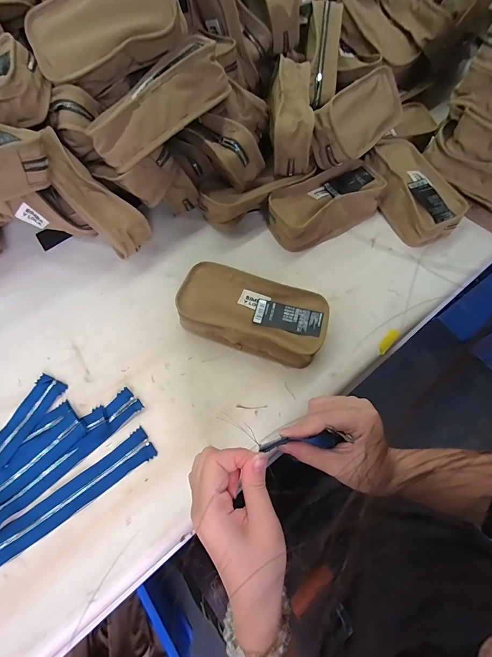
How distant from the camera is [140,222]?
427 mm

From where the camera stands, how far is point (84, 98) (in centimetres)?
41.5

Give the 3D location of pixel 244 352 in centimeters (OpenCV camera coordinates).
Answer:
(-0.2, 3.2, 41.9)

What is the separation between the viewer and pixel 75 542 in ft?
1.073

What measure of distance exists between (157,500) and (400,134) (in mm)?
705

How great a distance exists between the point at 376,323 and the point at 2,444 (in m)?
0.493

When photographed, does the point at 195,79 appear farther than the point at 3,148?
Yes

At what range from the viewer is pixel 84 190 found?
1.395 ft

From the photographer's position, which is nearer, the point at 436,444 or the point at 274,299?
the point at 274,299

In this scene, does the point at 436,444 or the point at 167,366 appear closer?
the point at 167,366

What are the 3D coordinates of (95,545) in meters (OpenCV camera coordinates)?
(-0.155, 0.225, 0.327)

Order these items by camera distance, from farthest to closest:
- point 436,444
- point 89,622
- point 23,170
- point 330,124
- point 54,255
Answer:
point 436,444
point 54,255
point 330,124
point 23,170
point 89,622

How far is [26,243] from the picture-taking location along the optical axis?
491mm

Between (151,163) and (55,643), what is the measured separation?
53.1cm

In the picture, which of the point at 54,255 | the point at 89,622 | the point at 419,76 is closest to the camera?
the point at 89,622

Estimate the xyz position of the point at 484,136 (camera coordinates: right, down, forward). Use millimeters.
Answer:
(347, -279, 460)

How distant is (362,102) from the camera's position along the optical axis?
1.567ft

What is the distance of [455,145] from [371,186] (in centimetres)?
14.2

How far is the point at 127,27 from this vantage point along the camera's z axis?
0.387 m

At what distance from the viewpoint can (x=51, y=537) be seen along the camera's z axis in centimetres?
32.9

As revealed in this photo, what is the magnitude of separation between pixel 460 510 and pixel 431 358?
1.008 metres

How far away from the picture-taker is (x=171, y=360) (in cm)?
41.9

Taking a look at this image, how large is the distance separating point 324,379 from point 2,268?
50.0cm
